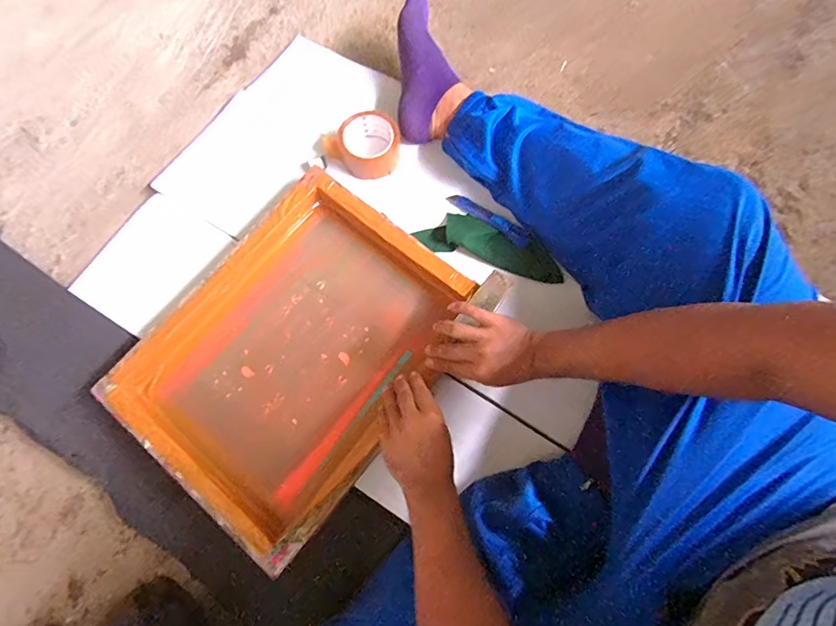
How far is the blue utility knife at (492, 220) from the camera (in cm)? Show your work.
Edges: (451, 195), (528, 242)
Physical span parallel to the image plane ≈ 14.3 cm
Apparent span = √((528 - 451)² + (242 - 195)²) = 90 px
Focal length ≈ 440 px
Distance from the camera = focal length · physical span / apparent span = 440 · 14.3 / 90 = 69.9 cm
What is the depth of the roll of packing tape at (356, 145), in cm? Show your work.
Edges: (320, 140), (401, 140)
Physical span parallel to the image plane ≈ 13.1 cm
Apparent span = 401 - 320 = 81 px
Distance from the camera = focal length · physical span / apparent span = 440 · 13.1 / 81 = 71.2 cm
